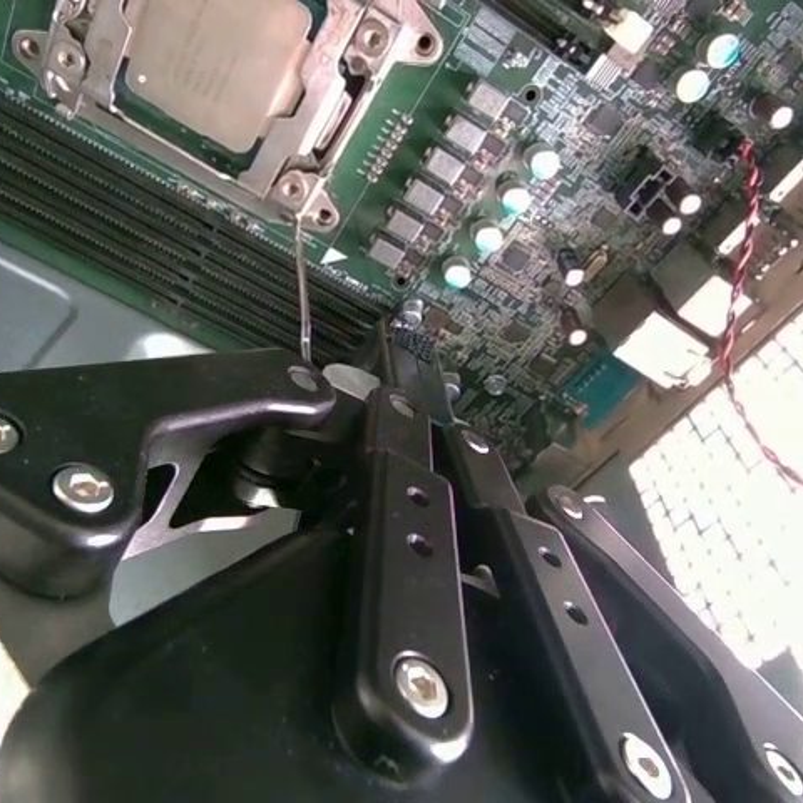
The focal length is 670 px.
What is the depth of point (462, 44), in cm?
17.5
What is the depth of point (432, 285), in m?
0.216
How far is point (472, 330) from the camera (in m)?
0.225
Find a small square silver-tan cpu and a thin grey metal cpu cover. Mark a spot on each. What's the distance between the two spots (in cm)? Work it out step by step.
Small square silver-tan cpu: at (218, 57), depth ≈ 17.4 cm
Thin grey metal cpu cover: at (317, 97), depth ≈ 17.9 cm
Offset across the image ≈ 2.7 cm
Depth offset = 17.9 − 17.4 = 0.5 cm
Total distance = √(offset across the image² + depth offset²) = √(2.7² + 0.5²) = 2.7 cm
